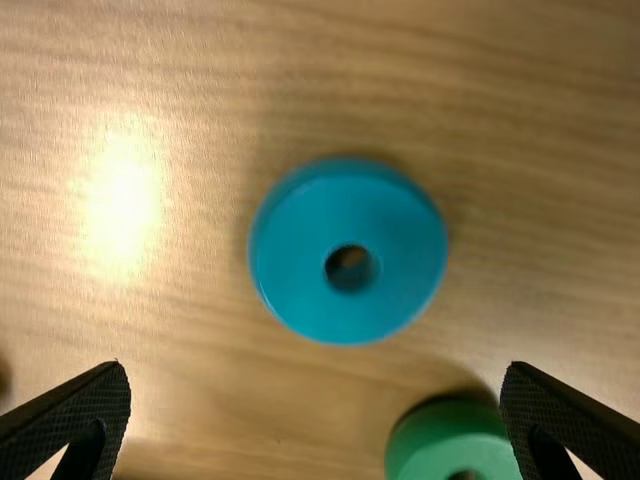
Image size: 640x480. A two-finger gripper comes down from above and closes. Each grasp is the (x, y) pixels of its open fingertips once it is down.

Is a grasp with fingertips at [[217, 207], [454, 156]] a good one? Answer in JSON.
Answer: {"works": false, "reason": "slips"}

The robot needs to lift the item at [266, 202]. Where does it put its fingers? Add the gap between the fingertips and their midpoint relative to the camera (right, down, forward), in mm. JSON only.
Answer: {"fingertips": [[225, 277], [466, 211]], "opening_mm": 84, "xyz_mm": [10, 1, 130]}

